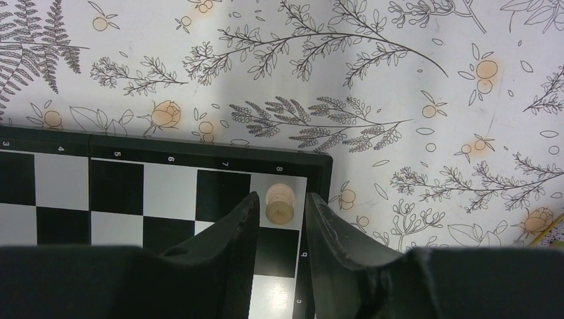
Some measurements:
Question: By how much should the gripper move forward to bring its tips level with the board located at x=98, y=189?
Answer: 1.5 centimeters

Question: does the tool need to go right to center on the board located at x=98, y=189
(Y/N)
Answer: N

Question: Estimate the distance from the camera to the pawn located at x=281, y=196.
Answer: 15.2 centimeters

